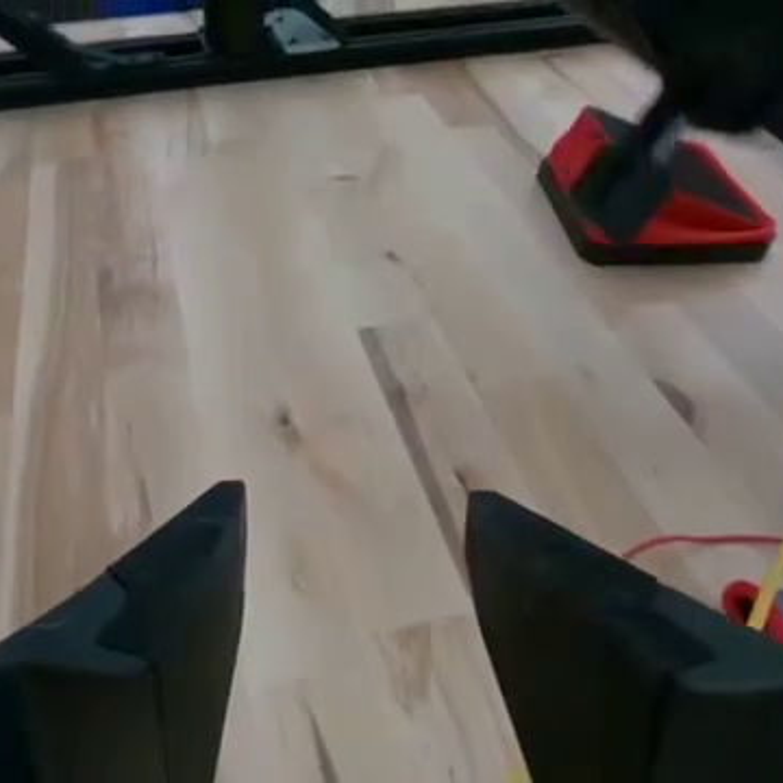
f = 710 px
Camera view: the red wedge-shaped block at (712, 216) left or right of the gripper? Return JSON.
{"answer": "right"}

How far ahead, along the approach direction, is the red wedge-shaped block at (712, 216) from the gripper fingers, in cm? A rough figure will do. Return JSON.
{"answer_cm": 31}

